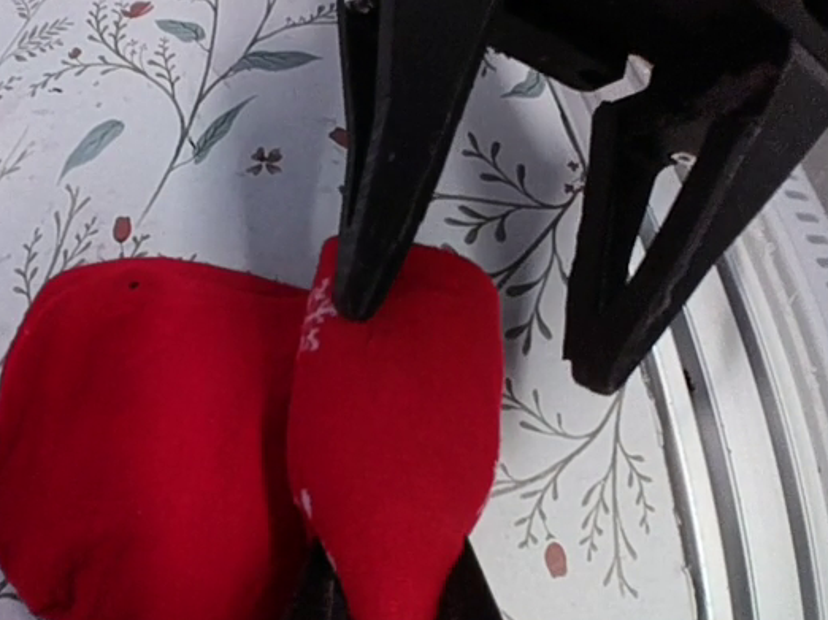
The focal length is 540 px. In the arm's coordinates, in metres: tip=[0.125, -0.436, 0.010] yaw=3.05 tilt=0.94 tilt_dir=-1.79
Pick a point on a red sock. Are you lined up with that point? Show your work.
Red sock: at (397, 392)
Spot straight below the gripper: (391, 554)
Error right in the picture ≈ -0.003 m
Error up in the picture ≈ 0.026 m
Picture right, in the arm's axes = (cos(yaw), sin(yaw)) = (cos(3.05), sin(3.05)) = (-0.996, 0.091)
Picture up, in the arm's axes = (-sin(yaw), cos(yaw)) = (-0.091, -0.996)
Move = error right · picture right + error up · picture up = -0.003 · (-0.996, 0.091) + 0.026 · (-0.091, -0.996) = (0.001, -0.026) m
Goal = tip + move = (0.125, -0.436) + (0.001, -0.026) = (0.126, -0.462) m
Distance to move = √(0.001² + (-0.026)²) = 0.026 m
Lined up (within 0.02 m)? 0.026 ≥ 0.02, so no
